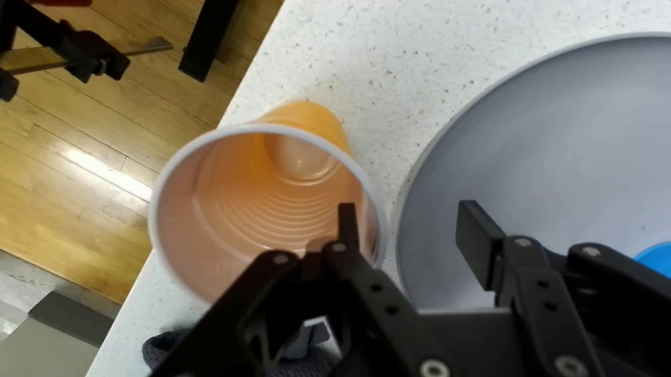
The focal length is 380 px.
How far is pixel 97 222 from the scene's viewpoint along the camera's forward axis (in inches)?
51.83

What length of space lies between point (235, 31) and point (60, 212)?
2.884ft

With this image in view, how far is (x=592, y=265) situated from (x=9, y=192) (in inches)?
64.50

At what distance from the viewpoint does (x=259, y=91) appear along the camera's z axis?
0.801 feet

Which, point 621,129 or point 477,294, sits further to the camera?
point 477,294

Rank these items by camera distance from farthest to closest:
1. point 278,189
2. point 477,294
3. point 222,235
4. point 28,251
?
point 28,251 > point 477,294 > point 278,189 > point 222,235

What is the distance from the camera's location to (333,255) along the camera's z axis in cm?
11.7

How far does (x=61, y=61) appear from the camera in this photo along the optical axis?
0.29 meters

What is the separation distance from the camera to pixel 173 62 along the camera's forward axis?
3.552ft

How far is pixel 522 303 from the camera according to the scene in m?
0.09

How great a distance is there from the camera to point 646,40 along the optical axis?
0.21 m

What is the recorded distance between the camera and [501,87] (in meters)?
0.23

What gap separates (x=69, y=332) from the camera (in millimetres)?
1375

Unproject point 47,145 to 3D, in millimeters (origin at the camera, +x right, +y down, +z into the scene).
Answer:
(-912, -122, 1198)

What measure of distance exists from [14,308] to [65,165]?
28.00 inches

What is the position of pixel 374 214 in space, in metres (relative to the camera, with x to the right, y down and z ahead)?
(0.014, 0.012, 0.148)

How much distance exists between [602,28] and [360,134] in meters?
0.15

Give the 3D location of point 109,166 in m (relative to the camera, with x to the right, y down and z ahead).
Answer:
(-0.737, -0.057, 1.227)

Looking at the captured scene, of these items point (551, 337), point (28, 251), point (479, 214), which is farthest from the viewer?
point (28, 251)

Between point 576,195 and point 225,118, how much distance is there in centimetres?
24.4

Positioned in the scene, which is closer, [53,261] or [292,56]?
[292,56]

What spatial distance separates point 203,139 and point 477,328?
0.10m

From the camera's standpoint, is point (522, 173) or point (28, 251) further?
point (28, 251)
